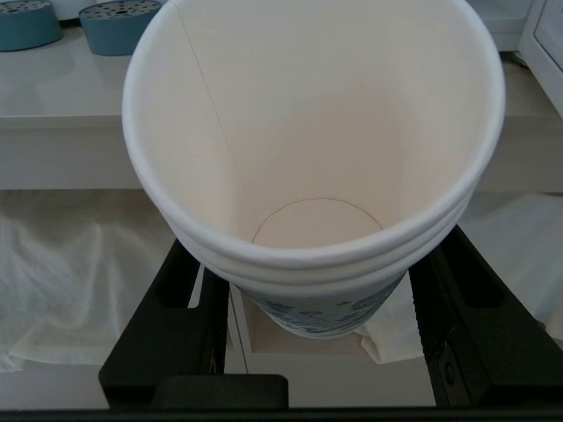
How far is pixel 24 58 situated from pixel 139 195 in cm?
27.7

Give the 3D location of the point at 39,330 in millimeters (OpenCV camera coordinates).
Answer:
(-480, 237, 765)

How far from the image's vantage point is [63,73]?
51.0 cm

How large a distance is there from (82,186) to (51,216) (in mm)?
304

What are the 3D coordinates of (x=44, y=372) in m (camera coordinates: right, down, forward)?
(-0.493, 0.337, 0.803)

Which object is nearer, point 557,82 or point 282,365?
point 557,82

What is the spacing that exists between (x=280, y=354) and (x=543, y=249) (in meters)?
0.486

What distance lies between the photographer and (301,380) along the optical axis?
0.780m

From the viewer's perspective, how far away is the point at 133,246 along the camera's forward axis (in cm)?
69.6

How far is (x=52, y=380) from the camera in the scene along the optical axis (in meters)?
0.825

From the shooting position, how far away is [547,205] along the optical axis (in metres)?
0.582

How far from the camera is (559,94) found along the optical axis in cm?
32.7

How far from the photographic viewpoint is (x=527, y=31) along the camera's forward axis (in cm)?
41.3

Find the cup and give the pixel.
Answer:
(312, 144)

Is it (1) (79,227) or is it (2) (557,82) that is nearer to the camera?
(2) (557,82)

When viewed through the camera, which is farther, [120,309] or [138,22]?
[120,309]

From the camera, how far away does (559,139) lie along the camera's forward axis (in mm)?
392

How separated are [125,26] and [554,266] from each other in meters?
0.767
